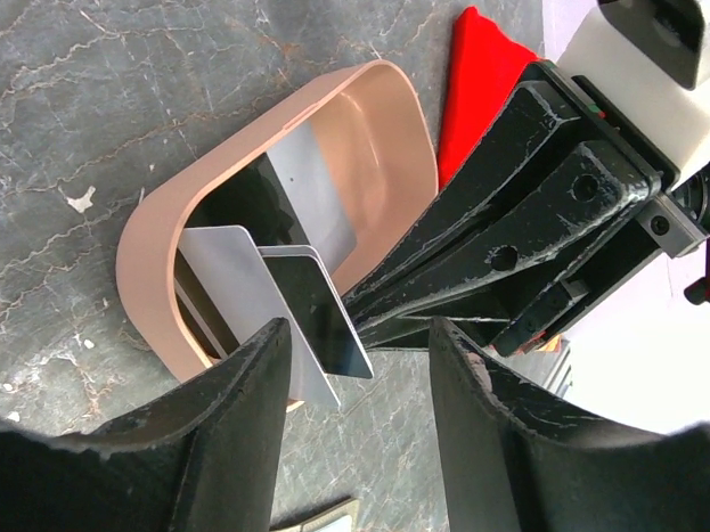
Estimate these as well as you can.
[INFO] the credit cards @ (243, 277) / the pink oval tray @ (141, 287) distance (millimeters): 34
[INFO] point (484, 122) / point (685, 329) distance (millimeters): 463
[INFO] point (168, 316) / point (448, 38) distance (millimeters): 340
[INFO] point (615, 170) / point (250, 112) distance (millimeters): 166
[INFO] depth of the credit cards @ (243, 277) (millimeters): 177
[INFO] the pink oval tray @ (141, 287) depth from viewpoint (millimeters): 170
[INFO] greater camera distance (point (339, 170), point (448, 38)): point (448, 38)
